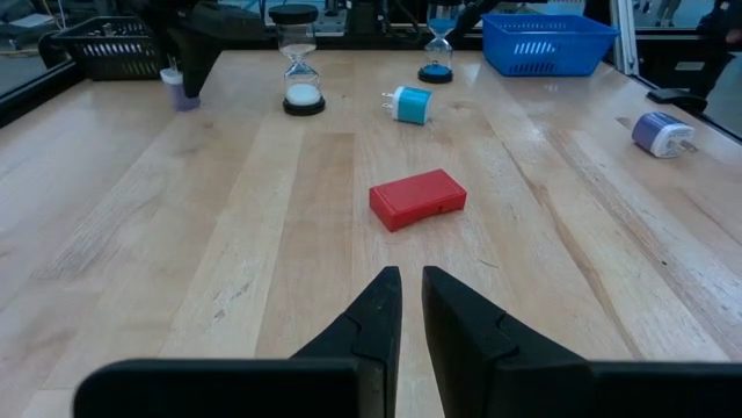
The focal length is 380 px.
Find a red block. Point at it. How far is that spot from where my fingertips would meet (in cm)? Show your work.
Where the fingertips would meet: pixel (408, 278), depth ≈ 11.0 cm
Red block: pixel (419, 200), depth ≈ 25.7 cm
Forward = object depth − fingertip depth = 25.7 − 11.0 = 14.7 cm
Right of the fingertips ≈ 2.1 cm
Down from the fingertips ≈ -2.8 cm
Straight-line distance = √(forward² + right² + down²) = √(14.7² + 2.1² + (-2.8)²) = 15.1 cm
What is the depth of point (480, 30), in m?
0.586
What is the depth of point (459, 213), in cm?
27.0
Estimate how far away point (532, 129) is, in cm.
37.8
